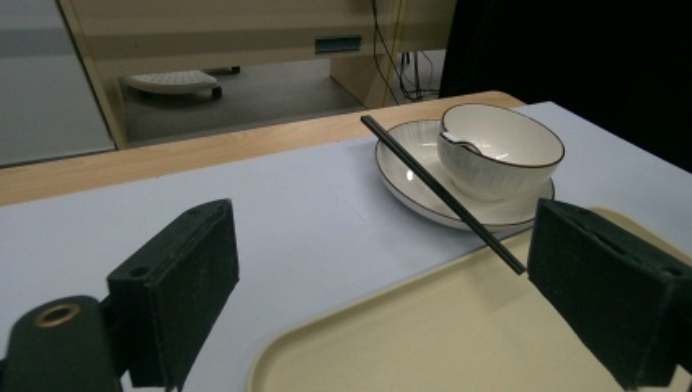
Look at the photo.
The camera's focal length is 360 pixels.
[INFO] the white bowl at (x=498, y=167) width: 0.102 metres
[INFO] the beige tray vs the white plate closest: the beige tray
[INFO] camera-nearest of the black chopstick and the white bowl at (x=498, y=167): the white bowl
